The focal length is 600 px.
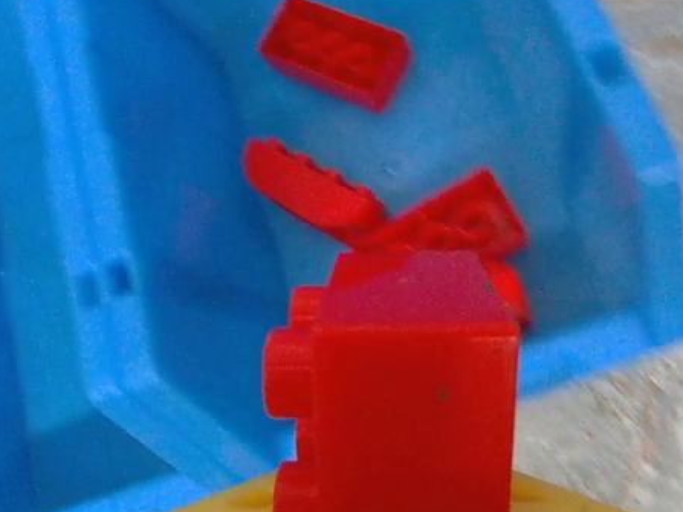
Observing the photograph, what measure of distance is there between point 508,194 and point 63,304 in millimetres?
229

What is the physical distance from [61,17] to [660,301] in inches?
8.09

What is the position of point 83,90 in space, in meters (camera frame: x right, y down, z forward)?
(-0.080, -0.051, 0.193)

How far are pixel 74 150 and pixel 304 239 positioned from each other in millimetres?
113

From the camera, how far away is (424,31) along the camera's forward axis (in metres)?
0.281

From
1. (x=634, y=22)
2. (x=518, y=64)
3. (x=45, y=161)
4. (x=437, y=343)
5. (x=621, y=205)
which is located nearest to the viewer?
(x=437, y=343)

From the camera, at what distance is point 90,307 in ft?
0.567

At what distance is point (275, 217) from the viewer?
285mm

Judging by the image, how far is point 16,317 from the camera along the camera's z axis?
1.061 ft

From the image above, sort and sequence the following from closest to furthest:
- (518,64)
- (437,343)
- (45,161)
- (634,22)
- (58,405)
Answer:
(437,343), (518,64), (634,22), (58,405), (45,161)

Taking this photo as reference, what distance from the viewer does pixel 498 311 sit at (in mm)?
59

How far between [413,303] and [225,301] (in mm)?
161

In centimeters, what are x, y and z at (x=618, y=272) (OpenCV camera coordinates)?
(8.9, 0.5, 18.5)

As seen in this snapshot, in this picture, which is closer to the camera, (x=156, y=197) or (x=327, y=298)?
(x=327, y=298)

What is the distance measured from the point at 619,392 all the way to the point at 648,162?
12.2 centimetres

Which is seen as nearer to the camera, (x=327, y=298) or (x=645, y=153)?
(x=327, y=298)

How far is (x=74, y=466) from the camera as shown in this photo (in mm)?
293

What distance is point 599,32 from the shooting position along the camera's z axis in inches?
5.62

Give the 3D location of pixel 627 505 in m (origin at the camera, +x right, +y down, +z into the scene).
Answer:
(0.107, 0.093, 0.212)

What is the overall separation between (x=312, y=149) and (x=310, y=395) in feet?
0.767

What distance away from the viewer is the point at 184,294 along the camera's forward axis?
0.633 ft

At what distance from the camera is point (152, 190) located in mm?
199

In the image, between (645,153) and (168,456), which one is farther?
(168,456)
